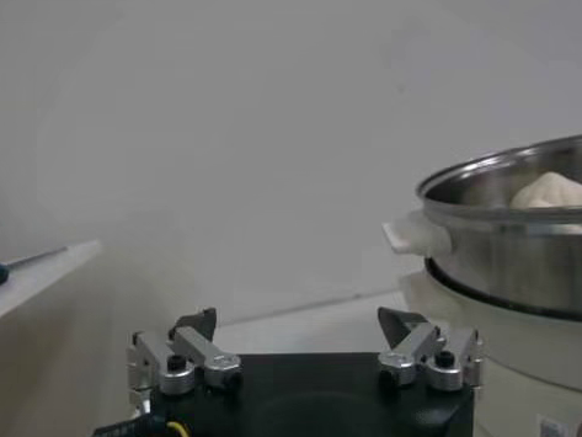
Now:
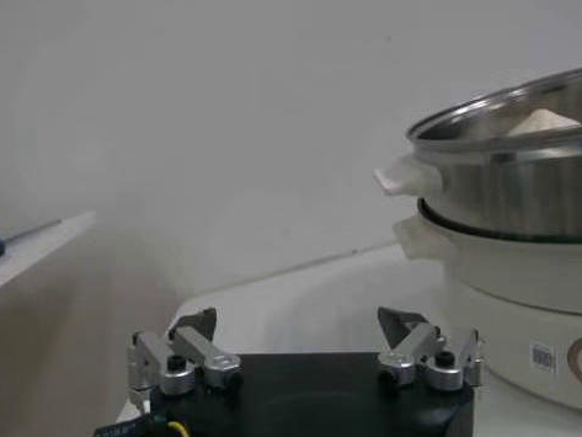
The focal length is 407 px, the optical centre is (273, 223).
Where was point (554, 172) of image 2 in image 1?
[564, 249]
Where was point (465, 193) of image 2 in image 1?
[474, 259]
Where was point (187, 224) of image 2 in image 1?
[192, 258]
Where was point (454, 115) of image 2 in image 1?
[464, 170]
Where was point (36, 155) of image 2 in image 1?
[48, 181]
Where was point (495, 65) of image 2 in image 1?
[505, 120]
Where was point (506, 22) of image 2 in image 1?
[517, 80]
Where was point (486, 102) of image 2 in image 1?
[496, 160]
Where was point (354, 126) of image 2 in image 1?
[364, 171]
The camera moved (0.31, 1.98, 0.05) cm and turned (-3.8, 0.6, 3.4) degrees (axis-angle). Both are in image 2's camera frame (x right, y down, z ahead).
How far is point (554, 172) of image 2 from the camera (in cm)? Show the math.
Same point in image 1: (564, 249)
Lens distortion: small
With the camera's turn undone = (564, 249) rotated by (3.8, -0.6, -3.4) degrees = (558, 205)
Disparity in y = 205 − 172 = 33 px
Pixels from centre = 205 − 223 = -18 px
Depth = (focal length × move down − pixels from centre × move ahead) / disparity = (407 × 1.98 − (-18) × 0.05) / 33 = (805.86 − (-0.9)) / 33 = 806.76 / 33 = 24.4 cm
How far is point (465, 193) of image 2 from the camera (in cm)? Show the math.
Same point in image 1: (474, 259)
Lens distortion: small
With the camera's turn undone = (474, 259) rotated by (3.8, -0.6, -3.4) degrees = (469, 220)
Disparity in y = 220 − 193 = 27 px
Pixels from centre = 220 − 223 = -3 px
Depth = (focal length × move down − pixels from centre × move ahead) / disparity = (407 × 1.98 − (-3) × 0.05) / 27 = (805.86 − (-0.15)) / 27 = 806.01 / 27 = 29.9 cm
